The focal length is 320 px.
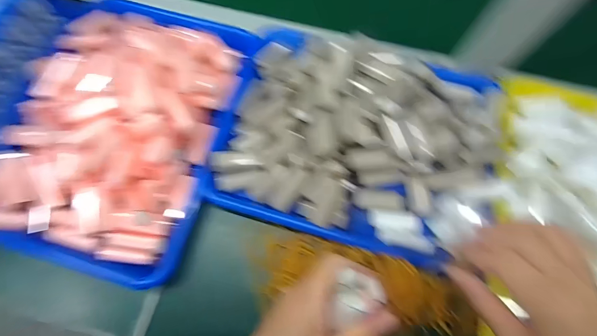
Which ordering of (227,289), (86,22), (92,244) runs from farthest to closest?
(86,22) > (227,289) > (92,244)

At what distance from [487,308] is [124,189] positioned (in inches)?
13.75

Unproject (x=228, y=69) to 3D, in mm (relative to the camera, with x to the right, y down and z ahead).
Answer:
(-87, -122, 394)

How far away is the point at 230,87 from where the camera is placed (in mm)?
392

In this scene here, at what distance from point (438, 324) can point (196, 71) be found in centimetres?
38.5

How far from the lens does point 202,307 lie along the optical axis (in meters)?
0.356

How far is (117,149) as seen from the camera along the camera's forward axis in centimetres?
33.3

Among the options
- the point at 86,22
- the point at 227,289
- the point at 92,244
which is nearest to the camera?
the point at 92,244

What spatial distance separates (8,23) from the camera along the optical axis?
1.228ft

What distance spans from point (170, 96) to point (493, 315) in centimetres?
35.9

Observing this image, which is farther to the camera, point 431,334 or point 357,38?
point 357,38

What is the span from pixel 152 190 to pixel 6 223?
15.8cm

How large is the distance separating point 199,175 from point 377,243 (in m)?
0.213

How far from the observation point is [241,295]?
1.205ft

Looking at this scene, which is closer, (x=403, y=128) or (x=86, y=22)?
(x=403, y=128)

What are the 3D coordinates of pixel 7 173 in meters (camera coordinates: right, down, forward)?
(-0.316, 0.006, 0.341)

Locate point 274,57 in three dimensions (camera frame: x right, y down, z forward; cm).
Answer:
(-3.1, -14.2, 40.9)

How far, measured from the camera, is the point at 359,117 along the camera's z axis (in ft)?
1.122

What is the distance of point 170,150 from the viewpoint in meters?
0.352

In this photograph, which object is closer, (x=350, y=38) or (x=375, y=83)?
(x=375, y=83)

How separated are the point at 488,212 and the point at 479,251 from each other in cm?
12.0

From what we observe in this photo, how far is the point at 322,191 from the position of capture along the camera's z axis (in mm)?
340

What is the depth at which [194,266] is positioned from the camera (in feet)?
1.201
